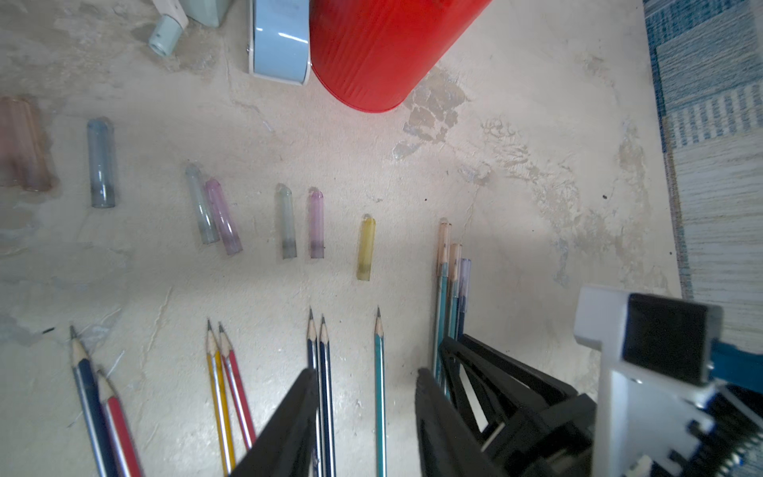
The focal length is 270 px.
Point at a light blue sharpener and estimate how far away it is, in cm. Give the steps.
Pixel: (281, 41)
Edge pixels: (250, 42), (308, 42)
Size in the image = 308 - 250 = 58 px
Actual size ~ 3.6 cm
Depth = focal length * actual size / size in the image = 270 * 3.6 / 58 = 16.8 cm
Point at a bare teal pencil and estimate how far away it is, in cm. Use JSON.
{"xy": [379, 371], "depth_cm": 21.3}
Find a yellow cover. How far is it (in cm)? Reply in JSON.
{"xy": [366, 248], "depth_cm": 22.0}
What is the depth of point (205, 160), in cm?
18.3
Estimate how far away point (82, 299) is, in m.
0.15
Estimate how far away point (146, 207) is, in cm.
16.7
